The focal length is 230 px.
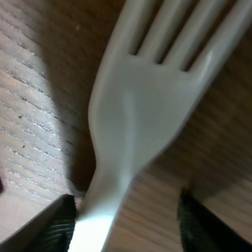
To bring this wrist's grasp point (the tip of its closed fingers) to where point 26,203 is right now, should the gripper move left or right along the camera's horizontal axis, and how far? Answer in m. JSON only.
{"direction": "left", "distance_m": 0.045}

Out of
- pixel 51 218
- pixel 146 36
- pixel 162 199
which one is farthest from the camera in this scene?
pixel 162 199

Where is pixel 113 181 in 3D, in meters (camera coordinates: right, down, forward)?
(-0.004, 0.018, 0.074)

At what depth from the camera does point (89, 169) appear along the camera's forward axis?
86 mm

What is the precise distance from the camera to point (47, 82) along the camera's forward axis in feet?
0.208

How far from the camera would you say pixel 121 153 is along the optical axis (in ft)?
0.216

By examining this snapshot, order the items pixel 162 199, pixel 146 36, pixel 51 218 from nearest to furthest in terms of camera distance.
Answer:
1. pixel 146 36
2. pixel 51 218
3. pixel 162 199

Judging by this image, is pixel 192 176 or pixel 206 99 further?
pixel 192 176

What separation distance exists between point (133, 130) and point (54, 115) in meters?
0.027

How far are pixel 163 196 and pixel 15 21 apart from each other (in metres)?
0.078

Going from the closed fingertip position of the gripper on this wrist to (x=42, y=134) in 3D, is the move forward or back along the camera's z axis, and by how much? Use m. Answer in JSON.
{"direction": "back", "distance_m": 0.019}

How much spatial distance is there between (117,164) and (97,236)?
1.77 inches

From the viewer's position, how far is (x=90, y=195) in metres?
0.081

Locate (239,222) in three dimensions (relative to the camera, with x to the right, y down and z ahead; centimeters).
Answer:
(5.0, 4.3, 10.1)

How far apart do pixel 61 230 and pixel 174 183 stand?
44 mm

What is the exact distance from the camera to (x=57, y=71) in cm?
6.1

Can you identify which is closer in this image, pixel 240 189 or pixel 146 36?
pixel 146 36

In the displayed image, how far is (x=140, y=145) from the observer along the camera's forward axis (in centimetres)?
6.3

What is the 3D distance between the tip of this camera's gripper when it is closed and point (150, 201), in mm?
12

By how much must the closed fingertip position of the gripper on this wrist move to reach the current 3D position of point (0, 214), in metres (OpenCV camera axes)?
(-0.063, 0.012, 0.020)

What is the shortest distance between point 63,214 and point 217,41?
0.072 metres

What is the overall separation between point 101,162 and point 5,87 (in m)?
0.036

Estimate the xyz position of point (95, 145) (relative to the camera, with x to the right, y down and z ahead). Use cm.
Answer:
(-0.9, 0.6, 6.6)

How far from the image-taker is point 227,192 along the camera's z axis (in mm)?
88

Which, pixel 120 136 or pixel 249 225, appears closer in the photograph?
pixel 120 136

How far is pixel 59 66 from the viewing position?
0.197 ft

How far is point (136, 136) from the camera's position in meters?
0.062
